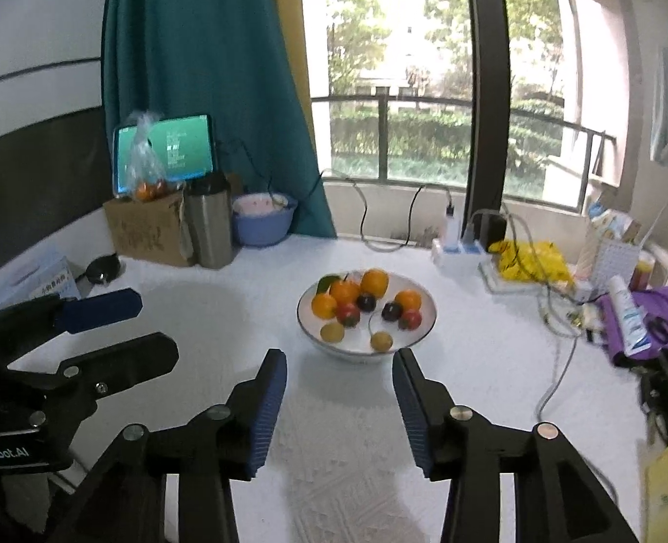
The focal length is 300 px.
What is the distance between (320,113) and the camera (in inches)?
76.03

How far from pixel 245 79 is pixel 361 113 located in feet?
4.989

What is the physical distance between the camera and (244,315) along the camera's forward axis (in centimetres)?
41.2

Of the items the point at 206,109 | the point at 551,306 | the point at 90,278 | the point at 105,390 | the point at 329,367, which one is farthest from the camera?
the point at 206,109

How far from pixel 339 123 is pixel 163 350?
2.125 meters

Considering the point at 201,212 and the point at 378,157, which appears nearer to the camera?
the point at 201,212

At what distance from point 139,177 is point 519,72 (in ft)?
7.418

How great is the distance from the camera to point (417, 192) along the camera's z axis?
1899mm

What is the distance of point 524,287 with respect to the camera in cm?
41.2

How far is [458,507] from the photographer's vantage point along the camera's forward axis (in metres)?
0.044

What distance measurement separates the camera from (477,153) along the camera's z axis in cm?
53.0

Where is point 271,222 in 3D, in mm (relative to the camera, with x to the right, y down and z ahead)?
(-119, -94, 563)

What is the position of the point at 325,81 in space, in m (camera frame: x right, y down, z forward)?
(-0.065, -1.332, 1.800)

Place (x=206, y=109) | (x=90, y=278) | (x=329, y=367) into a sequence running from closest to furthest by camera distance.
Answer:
1. (x=329, y=367)
2. (x=90, y=278)
3. (x=206, y=109)

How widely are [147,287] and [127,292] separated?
39.1 centimetres

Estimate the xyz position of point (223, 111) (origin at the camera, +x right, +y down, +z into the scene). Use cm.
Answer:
(-26.2, -37.9, 60.1)

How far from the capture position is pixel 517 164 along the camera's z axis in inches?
67.36

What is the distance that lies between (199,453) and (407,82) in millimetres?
2102

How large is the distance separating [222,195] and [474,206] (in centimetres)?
49.5

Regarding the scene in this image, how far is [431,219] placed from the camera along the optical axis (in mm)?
1930

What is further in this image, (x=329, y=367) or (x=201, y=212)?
(x=201, y=212)

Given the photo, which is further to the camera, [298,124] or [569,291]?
[298,124]

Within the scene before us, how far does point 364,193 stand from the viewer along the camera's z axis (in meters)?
2.026
